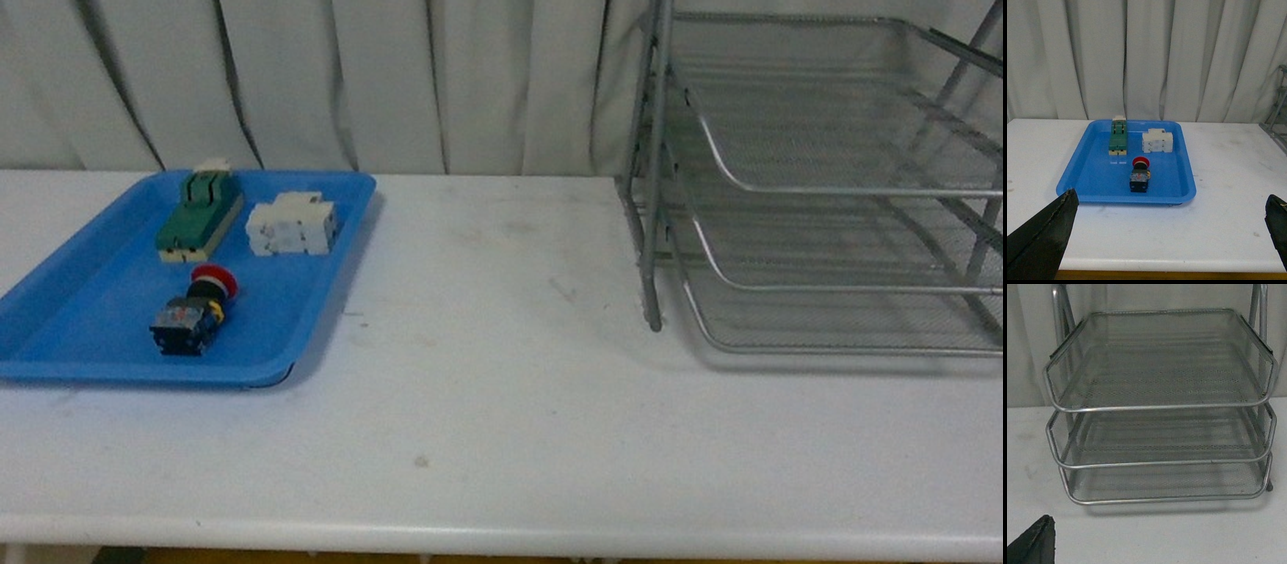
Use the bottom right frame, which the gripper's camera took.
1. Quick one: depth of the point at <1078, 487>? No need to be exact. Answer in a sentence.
Its depth is about 53 centimeters.
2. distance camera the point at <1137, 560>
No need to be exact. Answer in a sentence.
Its depth is about 41 centimeters.
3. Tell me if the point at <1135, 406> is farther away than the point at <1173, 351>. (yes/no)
No.
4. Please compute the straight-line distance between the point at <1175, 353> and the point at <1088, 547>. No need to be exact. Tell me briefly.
41 centimeters
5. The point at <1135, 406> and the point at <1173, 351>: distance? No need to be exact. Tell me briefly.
Roughly 34 centimeters in a straight line.
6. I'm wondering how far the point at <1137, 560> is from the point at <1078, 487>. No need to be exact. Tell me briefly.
About 16 centimeters.
